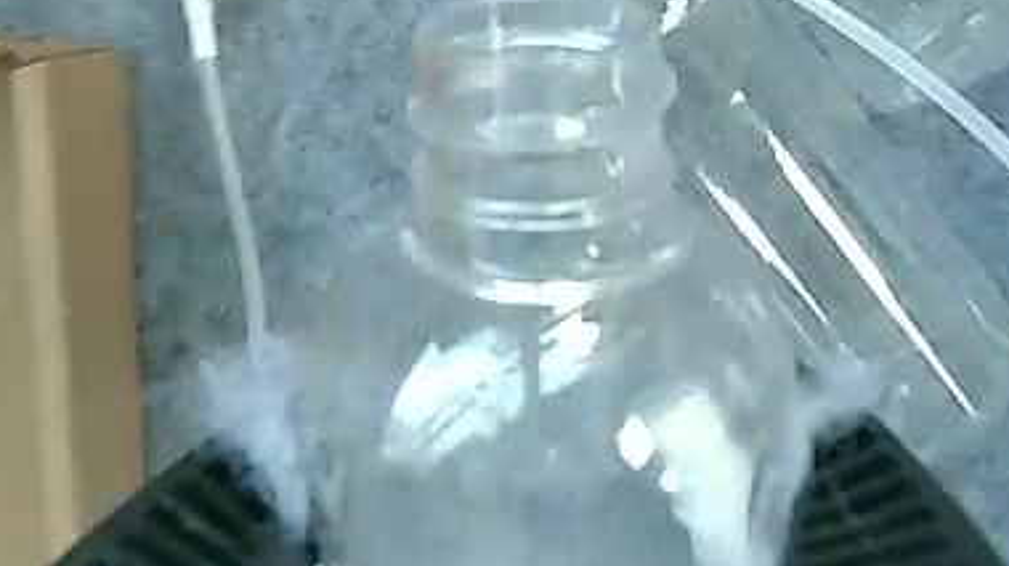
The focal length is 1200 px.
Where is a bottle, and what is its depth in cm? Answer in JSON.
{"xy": [880, 288], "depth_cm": 22.2}
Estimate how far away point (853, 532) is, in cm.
10.3
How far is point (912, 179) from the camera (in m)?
0.216
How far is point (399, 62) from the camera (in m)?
0.224
